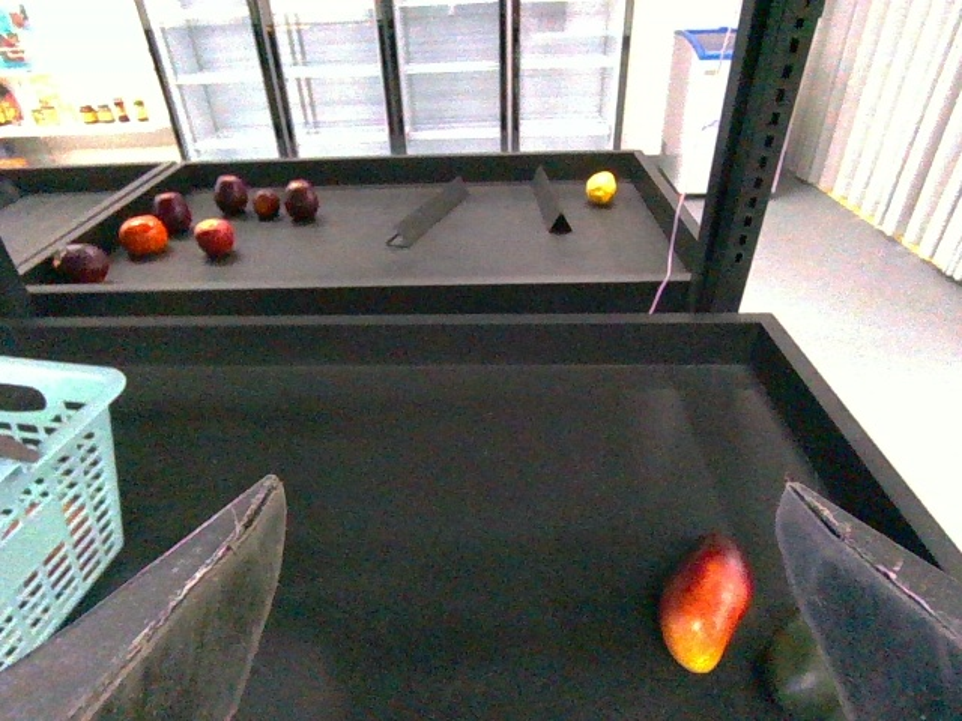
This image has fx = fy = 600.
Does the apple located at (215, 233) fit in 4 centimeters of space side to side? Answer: no
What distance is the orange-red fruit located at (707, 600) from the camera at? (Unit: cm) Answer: It's about 47.1 centimeters away.
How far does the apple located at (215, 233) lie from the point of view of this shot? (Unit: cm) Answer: That's 117.1 centimeters.
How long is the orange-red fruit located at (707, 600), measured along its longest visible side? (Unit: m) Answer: 0.109 meters, roughly.
